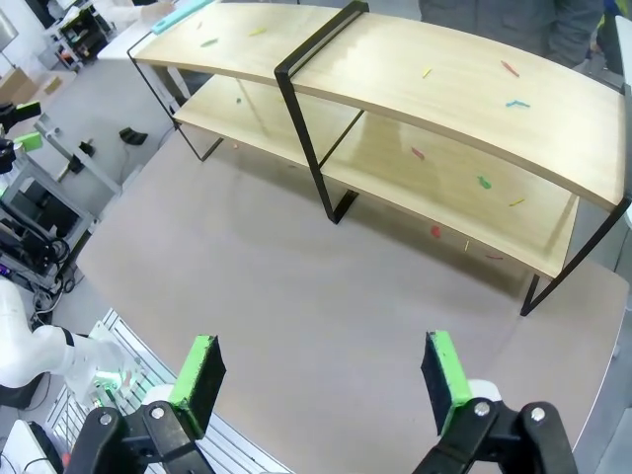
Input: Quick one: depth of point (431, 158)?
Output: Close to 0.525m.
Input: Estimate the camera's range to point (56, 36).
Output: It's 3.264m away.
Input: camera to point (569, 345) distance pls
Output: Depth: 0.485m.
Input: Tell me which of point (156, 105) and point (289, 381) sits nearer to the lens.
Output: The closer one is point (289, 381).
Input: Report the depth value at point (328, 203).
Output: It's about 0.635m away.
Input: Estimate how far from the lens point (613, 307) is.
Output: Roughly 0.483m.
